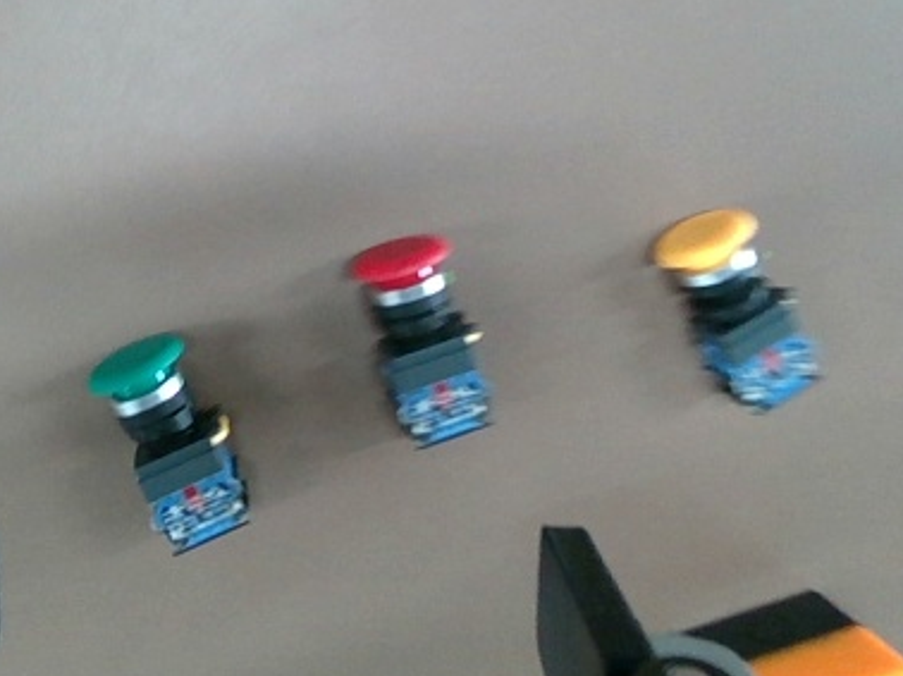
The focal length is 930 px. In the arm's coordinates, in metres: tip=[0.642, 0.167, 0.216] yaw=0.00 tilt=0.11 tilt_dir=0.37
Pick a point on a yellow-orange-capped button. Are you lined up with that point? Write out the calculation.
Yellow-orange-capped button: pixel (732, 299)
Where the gripper would land: (250, 321)
Error right in the image ≈ 0.197 m
Error up in the image ≈ 0.006 m
Image right, in the arm's axes = (cos(yaw), sin(yaw)) = (cos(0.00), sin(0.00)) = (1.000, 0.000)
Image up, in the arm's axes = (-sin(yaw), cos(yaw)) = (0.000, 1.000)
Move = error right · image right + error up · image up = 0.197 · (1.000, 0.000) + 0.006 · (0.000, 1.000) = (0.197, 0.006) m
Goal = tip + move = (0.642, 0.167) + (0.197, 0.006) = (0.839, 0.173) m
Length of the move = √(0.197² + 0.006²) = 0.197 m
Lined up (within 0.02 m)? 0.197 ≥ 0.02, so no
